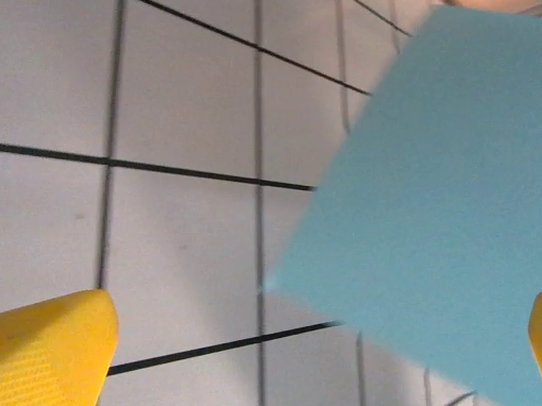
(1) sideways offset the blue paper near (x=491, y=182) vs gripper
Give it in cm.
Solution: right: 7.9cm
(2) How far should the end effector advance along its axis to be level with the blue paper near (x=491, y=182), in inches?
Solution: 3.9in
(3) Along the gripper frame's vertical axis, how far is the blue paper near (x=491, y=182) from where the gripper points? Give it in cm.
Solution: down: 2.3cm
